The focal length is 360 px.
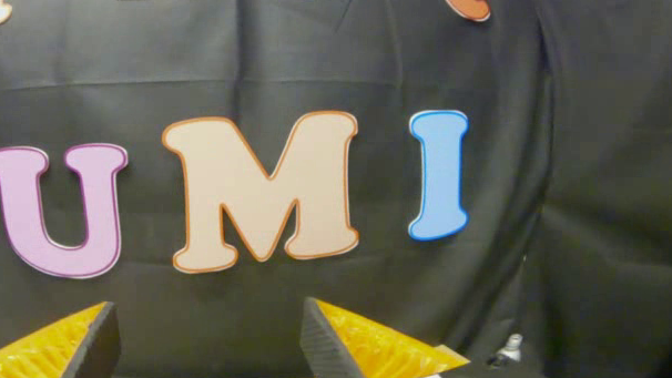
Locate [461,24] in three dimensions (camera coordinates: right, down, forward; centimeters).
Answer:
(36.8, -46.5, 83.0)

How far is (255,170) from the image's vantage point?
24.94 inches

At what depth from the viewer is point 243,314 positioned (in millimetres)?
654

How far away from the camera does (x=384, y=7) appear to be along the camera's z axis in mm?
741

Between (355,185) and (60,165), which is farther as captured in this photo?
(355,185)

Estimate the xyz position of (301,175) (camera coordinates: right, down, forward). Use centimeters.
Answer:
(-6.4, -2.8, 66.9)

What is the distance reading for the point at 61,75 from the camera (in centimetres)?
50.1

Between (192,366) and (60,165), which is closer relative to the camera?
(60,165)

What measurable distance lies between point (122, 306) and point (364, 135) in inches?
23.81

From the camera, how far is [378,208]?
2.440 feet

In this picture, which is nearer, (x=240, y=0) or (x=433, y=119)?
(x=240, y=0)

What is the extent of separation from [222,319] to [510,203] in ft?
2.499

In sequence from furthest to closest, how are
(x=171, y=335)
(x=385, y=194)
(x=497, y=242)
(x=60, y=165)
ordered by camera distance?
1. (x=497, y=242)
2. (x=385, y=194)
3. (x=171, y=335)
4. (x=60, y=165)

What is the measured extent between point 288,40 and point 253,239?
44.5 cm

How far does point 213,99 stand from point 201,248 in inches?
12.29

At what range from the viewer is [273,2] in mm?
644

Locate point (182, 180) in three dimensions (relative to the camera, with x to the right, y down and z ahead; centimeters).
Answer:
(-26.6, -1.6, 59.3)

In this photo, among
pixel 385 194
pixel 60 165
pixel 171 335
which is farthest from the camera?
pixel 385 194

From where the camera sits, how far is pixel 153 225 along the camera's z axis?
0.579 metres

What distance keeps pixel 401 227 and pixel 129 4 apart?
0.768 m

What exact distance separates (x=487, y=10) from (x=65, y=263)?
1263 mm

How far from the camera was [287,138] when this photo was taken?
25.96 inches

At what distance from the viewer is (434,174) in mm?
792
